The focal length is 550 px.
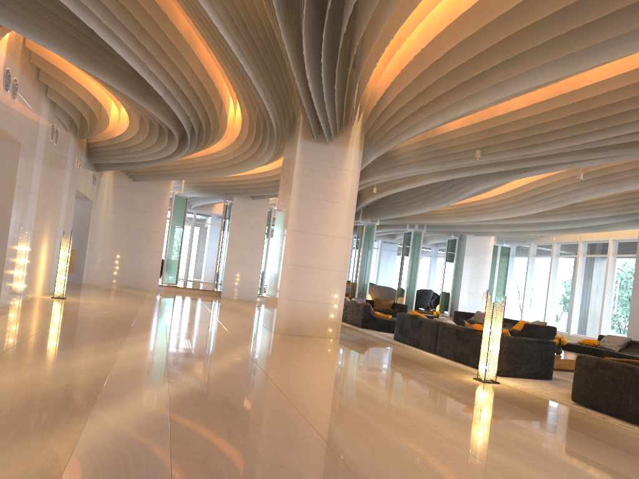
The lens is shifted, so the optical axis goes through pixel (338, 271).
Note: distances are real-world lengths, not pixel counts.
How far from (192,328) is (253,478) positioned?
21.5 feet

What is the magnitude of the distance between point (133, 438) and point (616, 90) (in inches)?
270

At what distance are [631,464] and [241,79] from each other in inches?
271

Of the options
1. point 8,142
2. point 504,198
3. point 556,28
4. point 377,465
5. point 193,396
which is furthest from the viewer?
point 504,198

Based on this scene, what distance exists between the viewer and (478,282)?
22.1 m

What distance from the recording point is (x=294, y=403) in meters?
4.65

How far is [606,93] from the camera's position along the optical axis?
23.4 feet

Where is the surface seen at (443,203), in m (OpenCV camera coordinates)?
(2.96, -1.92, 15.62)

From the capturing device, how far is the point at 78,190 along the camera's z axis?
14653 mm

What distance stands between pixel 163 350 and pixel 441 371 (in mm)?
3710

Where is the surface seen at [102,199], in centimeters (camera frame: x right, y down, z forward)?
(-775, -236, 1812)

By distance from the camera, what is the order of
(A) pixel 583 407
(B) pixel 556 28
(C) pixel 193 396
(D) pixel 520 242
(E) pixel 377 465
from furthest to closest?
(D) pixel 520 242 > (A) pixel 583 407 > (B) pixel 556 28 > (C) pixel 193 396 > (E) pixel 377 465

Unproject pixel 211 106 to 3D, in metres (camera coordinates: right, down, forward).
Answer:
(-2.35, -3.07, 10.27)

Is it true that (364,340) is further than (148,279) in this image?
No

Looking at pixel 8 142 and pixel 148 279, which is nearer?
pixel 8 142

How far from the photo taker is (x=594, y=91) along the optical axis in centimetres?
711

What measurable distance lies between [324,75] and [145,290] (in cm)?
1264

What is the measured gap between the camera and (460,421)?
4773 millimetres

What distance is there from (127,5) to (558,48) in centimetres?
461

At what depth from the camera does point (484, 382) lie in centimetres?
711

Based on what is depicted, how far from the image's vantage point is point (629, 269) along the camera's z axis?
57.1ft

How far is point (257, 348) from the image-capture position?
771cm

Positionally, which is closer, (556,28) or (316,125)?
(556,28)
